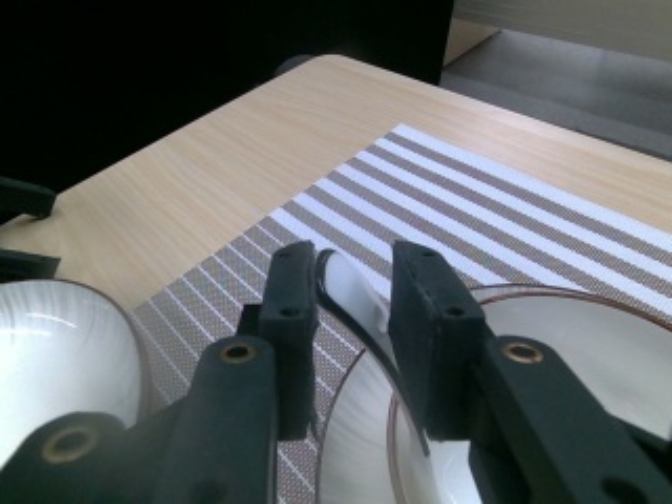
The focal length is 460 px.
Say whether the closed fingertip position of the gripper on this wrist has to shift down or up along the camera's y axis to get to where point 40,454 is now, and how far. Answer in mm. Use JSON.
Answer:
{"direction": "down", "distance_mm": 18}

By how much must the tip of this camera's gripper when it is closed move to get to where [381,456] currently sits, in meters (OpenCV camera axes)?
(0.016, 0.083, 0.087)

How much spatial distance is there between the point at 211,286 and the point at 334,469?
5.87 inches

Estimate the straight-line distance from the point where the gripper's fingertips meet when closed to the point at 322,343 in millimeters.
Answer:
149

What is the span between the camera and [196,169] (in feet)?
1.255

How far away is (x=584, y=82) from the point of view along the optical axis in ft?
5.417

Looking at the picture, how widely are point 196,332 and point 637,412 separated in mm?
214

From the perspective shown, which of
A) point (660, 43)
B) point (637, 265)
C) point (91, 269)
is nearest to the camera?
point (637, 265)

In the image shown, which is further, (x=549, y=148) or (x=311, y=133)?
(x=311, y=133)

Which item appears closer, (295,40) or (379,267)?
(379,267)

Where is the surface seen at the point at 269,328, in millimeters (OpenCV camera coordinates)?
(-11, 13, 76)

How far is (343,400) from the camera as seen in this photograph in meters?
0.199

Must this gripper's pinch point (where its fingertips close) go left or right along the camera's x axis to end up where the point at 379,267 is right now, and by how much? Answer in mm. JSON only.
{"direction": "right", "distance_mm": 23}

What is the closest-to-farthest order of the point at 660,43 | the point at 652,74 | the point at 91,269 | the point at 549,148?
the point at 91,269
the point at 549,148
the point at 660,43
the point at 652,74

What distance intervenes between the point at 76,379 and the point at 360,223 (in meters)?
0.196

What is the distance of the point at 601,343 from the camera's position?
168mm

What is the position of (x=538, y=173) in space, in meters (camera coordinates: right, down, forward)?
(0.146, -0.057, 0.337)

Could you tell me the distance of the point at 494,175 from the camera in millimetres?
340

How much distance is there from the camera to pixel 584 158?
34.5 centimetres

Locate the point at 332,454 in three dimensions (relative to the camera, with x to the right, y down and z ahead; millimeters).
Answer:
(-2, 82, 185)

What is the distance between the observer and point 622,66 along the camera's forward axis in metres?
1.705

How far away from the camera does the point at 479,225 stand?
0.306 meters

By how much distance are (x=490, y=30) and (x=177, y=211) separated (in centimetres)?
200.5

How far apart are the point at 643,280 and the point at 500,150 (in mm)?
143

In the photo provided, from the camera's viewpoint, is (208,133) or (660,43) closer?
(208,133)

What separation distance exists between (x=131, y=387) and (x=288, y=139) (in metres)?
0.255

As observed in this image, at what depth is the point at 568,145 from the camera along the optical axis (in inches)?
14.01
